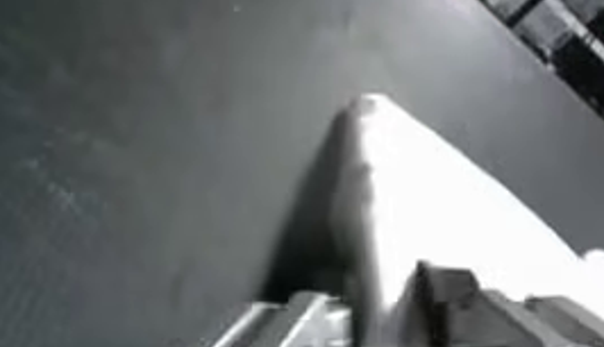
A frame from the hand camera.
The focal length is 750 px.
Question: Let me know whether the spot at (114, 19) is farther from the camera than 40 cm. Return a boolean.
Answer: False

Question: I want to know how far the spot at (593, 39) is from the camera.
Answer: Approximately 388.3 cm.

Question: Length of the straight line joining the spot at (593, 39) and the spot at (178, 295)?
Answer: Approximately 409.0 cm.

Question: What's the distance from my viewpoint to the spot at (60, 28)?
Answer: Approximately 23.2 cm.

